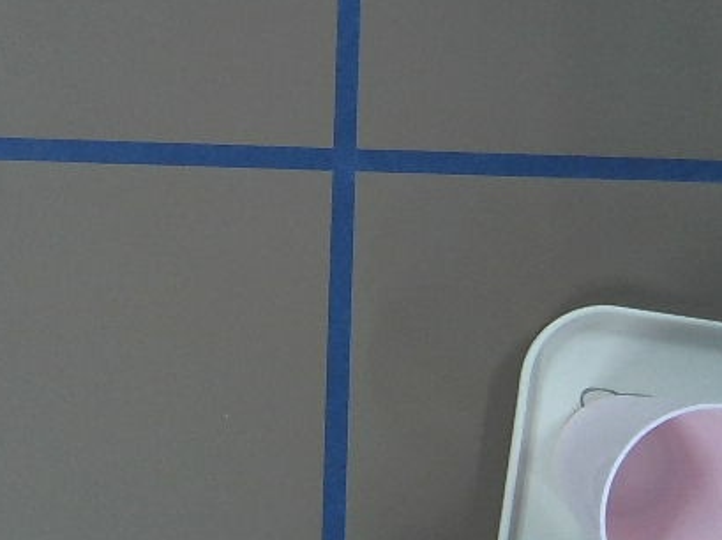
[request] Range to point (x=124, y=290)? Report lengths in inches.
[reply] 13.7
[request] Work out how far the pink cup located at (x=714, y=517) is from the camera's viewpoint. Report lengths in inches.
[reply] 13.1
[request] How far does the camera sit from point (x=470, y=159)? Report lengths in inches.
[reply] 14.2
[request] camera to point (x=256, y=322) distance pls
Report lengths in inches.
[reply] 13.9
